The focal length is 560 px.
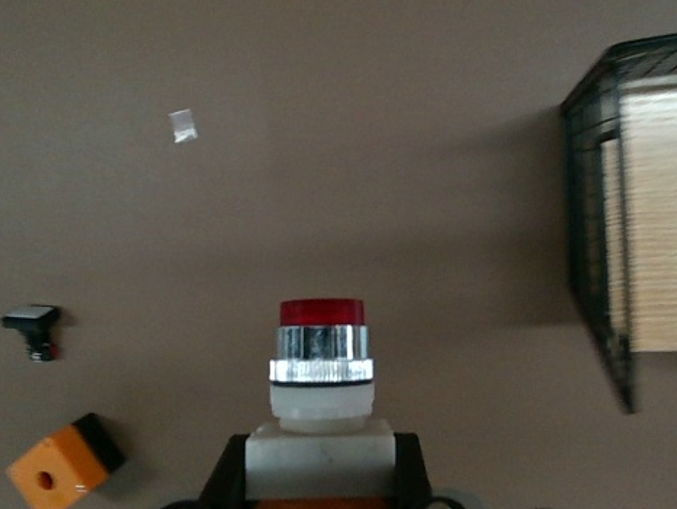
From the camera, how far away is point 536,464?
1.663 ft

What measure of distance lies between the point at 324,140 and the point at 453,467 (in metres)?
0.330

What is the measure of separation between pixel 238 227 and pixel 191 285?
0.276ft

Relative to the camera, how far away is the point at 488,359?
50.3 cm

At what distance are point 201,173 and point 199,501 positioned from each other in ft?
1.523

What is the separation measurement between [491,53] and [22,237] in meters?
0.532

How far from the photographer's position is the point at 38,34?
58.4 cm

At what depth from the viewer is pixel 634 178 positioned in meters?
0.300

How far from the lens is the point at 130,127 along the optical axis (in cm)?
57.1

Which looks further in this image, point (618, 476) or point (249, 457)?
point (618, 476)

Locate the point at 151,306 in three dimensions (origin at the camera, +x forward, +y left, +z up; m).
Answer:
(0.601, 0.196, -0.054)

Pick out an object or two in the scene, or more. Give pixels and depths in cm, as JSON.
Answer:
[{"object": "red button", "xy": [321, 377], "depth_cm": 15.4}]

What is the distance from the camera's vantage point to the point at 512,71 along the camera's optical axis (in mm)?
455

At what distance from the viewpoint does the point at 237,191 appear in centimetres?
54.7

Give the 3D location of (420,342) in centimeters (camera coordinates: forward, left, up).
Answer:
(52.0, -7.6, -8.1)

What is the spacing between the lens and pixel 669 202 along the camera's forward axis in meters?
0.297

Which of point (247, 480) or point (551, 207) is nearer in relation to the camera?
point (247, 480)

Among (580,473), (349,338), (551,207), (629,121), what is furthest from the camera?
(580,473)
